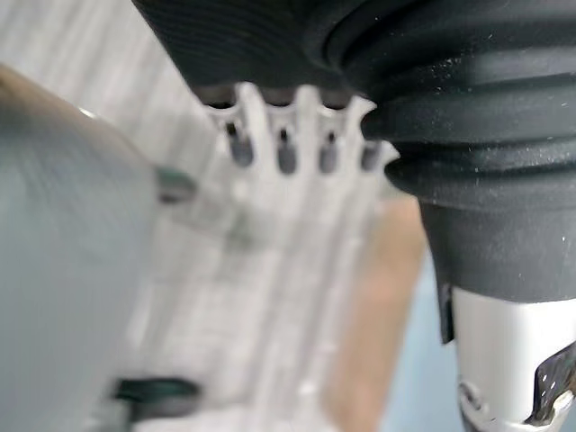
Q: What's the camera-distance offset of pixel (209, 326) beyond pixel (394, 170)? Answer in millimeters. Format: JSON
A: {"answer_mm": 467}
Q: Please identify which of pixel (533, 327) and pixel (257, 269) is nearest the camera. Format: JSON
A: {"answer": "pixel (533, 327)"}
Q: the depth at pixel (292, 189)? Answer in millimeters. Format: JSON
A: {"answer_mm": 596}
Q: Give me the direct distance from pixel (292, 189) to pixel (275, 265). Answer in millimeters. Format: JSON
A: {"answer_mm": 169}
Q: what depth is pixel (275, 265) at
Answer in millimeters. Format: JSON
A: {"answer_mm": 585}
